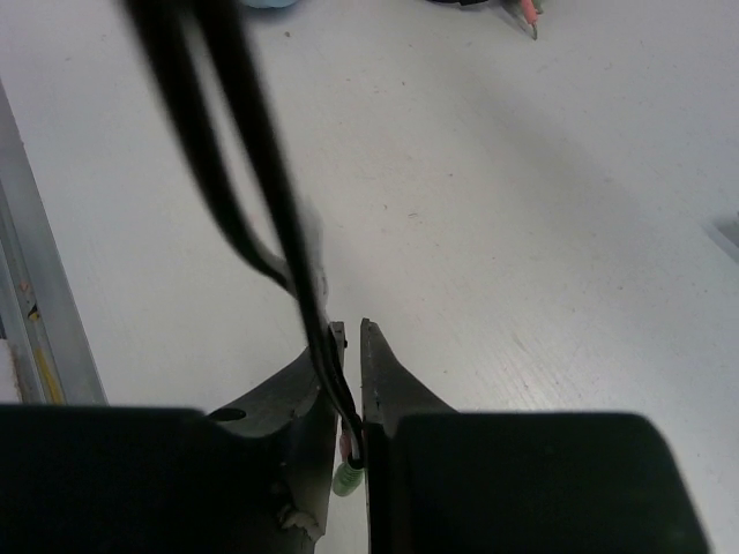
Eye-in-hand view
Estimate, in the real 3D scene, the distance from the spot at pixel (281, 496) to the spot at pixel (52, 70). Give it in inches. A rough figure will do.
~15in
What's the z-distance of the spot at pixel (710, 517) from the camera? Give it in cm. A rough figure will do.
~23cm
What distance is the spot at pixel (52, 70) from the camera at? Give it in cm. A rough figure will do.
~33cm
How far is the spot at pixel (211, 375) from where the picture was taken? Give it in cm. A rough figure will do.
~24cm
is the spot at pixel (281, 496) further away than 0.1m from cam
No
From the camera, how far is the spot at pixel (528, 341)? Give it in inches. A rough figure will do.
~10in
